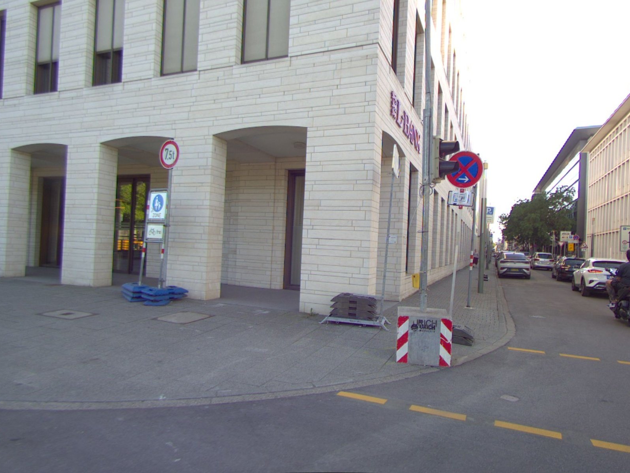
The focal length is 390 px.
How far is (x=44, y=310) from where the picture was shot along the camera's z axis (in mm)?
7456

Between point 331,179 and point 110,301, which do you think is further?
point 110,301

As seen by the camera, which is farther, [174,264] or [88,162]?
[88,162]

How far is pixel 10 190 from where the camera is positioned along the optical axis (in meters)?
11.9

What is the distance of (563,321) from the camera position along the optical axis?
8.35 metres

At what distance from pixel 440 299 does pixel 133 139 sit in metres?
9.09

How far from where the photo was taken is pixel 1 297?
27.7 ft

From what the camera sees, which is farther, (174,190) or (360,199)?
(174,190)

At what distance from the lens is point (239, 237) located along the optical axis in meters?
11.9

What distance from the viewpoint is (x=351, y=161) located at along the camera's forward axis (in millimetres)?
7474

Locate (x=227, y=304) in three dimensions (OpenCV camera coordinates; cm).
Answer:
(-183, 139, 828)

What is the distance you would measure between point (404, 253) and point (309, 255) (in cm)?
480

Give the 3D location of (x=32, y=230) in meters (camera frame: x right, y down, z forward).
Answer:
(-11.08, -0.21, 15.71)

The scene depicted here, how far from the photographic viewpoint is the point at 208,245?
901 cm

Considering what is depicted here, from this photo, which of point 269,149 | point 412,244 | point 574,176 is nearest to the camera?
point 269,149

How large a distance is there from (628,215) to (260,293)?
4068 cm

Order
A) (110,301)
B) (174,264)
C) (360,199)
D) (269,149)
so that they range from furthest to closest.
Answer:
(269,149)
(174,264)
(110,301)
(360,199)

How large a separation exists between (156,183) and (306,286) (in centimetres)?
797

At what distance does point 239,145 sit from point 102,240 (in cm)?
441

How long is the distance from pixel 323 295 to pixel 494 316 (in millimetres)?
3729

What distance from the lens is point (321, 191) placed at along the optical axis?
305 inches

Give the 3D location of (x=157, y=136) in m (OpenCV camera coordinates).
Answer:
(-3.86, -2.36, 9.72)

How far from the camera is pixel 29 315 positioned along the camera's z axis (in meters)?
7.01
